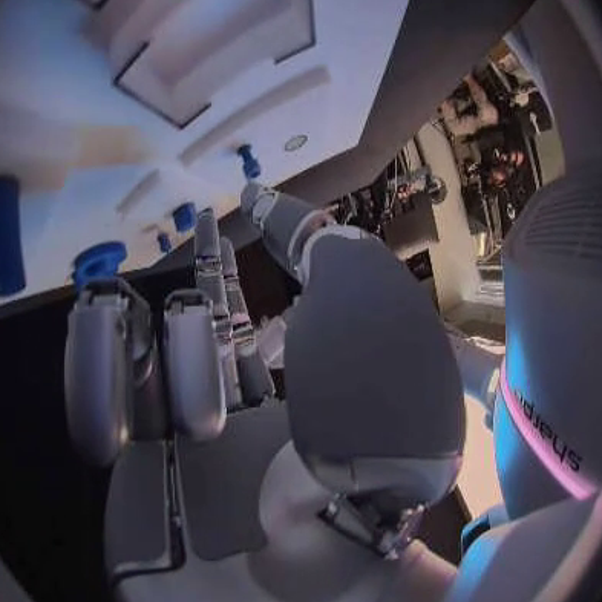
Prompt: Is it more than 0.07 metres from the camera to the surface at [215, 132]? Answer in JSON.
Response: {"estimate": true}

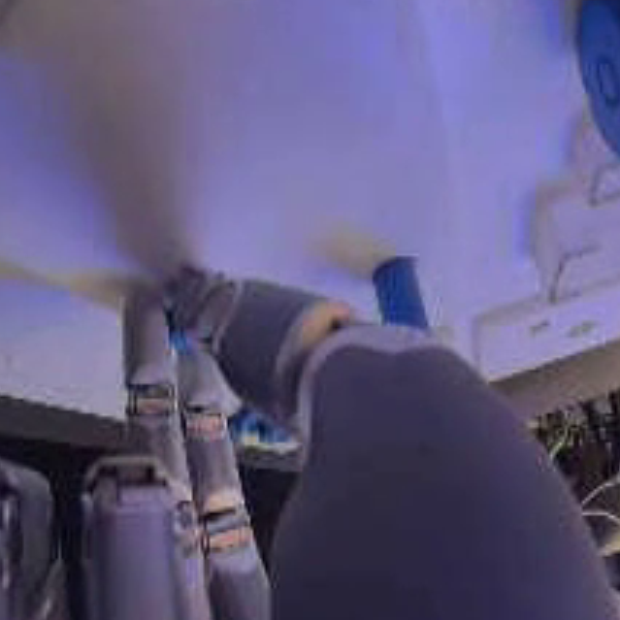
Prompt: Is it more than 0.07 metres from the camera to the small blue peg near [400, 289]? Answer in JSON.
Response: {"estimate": true}

